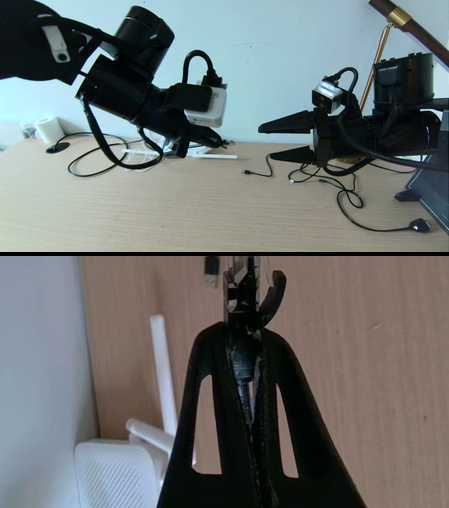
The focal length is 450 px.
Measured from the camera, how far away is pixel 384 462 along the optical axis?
0.341 m

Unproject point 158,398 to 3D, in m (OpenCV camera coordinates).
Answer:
(-0.068, 0.017, 0.451)

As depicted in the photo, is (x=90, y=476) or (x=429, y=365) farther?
(x=90, y=476)

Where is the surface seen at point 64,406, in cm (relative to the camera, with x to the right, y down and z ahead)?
(-17.5, 2.6, 48.4)

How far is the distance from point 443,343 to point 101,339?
0.335 meters

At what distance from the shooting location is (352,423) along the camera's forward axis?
0.349 metres

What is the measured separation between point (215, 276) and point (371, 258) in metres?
0.133

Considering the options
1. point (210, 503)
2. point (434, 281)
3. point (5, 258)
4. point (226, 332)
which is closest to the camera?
point (210, 503)

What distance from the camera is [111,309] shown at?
0.472m

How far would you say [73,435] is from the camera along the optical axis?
49.2 cm

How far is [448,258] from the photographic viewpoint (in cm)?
29.8

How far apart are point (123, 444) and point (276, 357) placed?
14.34 inches

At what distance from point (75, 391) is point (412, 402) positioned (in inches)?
13.49

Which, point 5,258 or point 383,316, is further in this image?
point 5,258

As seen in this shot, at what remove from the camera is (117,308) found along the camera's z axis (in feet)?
1.536

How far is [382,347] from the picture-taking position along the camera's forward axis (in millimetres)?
329

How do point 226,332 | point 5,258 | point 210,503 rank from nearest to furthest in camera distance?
point 210,503, point 226,332, point 5,258

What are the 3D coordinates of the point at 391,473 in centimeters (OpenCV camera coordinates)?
(12.1, 6.7, 34.0)

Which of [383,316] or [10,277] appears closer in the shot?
[383,316]

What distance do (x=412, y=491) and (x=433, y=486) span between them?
1.5 cm

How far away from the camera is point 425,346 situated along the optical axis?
12.36 inches

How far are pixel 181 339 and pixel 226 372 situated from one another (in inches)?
12.59

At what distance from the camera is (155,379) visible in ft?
1.477
